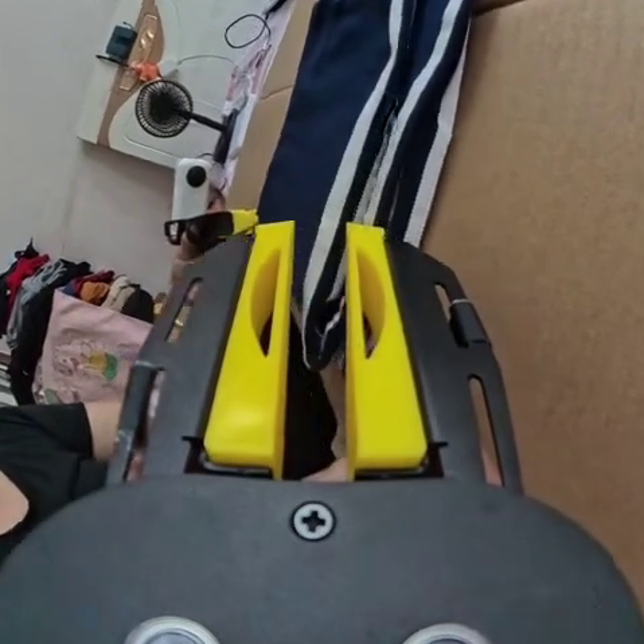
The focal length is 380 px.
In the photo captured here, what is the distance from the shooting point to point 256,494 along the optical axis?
0.056 m

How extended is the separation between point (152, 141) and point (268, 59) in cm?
93.4

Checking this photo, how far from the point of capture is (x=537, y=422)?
19.6 cm

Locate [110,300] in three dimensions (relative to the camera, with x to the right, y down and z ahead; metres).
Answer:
(-1.225, -0.078, 2.001)

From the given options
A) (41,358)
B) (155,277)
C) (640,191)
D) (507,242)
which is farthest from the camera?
(155,277)

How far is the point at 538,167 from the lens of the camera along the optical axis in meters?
0.203

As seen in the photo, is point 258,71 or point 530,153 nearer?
point 530,153

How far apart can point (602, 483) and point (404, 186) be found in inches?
9.68

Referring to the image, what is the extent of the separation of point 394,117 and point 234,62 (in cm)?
195.5

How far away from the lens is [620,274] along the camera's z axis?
0.512 ft

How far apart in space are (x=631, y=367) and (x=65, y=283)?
2.460 metres

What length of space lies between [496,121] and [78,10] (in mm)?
2592

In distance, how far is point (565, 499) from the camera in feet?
0.559

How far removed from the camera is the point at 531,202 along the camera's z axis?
0.209 metres

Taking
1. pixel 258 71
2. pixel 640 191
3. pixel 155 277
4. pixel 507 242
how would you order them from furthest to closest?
pixel 155 277 > pixel 258 71 > pixel 507 242 > pixel 640 191

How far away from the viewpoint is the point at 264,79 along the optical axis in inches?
48.36

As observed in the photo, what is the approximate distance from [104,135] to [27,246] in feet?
3.070

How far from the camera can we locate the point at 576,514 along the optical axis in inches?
6.38

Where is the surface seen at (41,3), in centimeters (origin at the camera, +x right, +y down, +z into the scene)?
(-176.0, -181.3, 132.1)

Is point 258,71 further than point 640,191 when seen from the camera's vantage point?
Yes

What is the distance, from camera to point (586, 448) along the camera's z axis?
16.6cm

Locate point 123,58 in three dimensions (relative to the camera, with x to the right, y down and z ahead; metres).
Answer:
(-1.140, -1.416, 1.572)
